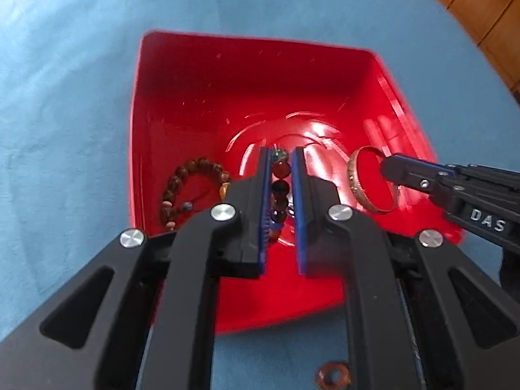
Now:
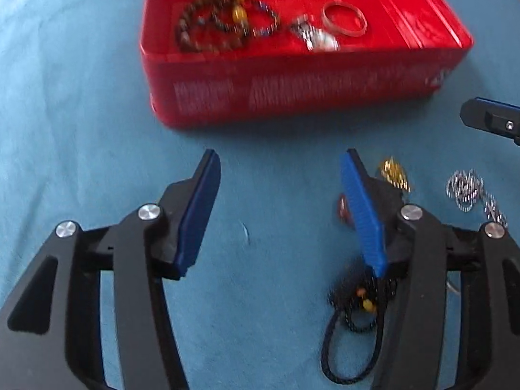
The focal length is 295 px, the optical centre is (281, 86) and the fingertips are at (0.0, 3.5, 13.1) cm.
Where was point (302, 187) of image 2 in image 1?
[288, 368]
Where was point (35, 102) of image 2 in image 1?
[23, 274]
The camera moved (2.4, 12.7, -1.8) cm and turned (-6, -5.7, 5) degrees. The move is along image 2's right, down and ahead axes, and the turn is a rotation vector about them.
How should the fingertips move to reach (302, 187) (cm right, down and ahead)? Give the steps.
Match in image 1: (288, 368)
Lens distortion: too large to triangulate
Estimated depth ~ 18.0 cm
Right of the camera ~ 1.4 cm
Down from the camera ~ 6.4 cm
From the fingertips = (right, down, depth) - fingertips = (1.4, 6.4, 18.0) - (0.0, 3.5, 13.1) = (1.4, 2.9, 4.9) cm
Is that point where the fingertips would close? no
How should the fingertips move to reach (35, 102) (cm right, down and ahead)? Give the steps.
Match in image 1: (23, 274)
Lens distortion: too large to triangulate
Estimated depth ~ 16.7 cm
Right of the camera ~ -18.9 cm
Down from the camera ~ 1.2 cm
From the fingertips = (right, down, depth) - fingertips = (-18.9, 1.2, 16.7) - (0.0, 3.5, 13.1) = (-18.9, -2.3, 3.6) cm
Is that point where the fingertips would close? no
